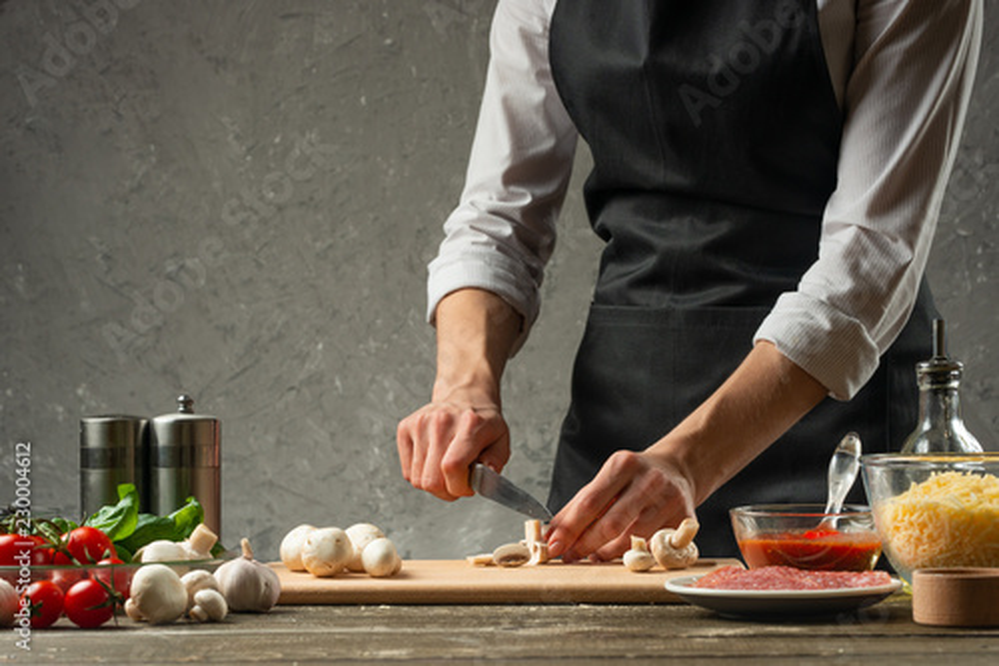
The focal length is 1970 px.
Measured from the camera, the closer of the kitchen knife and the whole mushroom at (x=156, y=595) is the whole mushroom.
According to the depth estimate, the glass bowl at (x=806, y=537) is 1.56 m from the camera.
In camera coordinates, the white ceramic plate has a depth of 1.37 m.
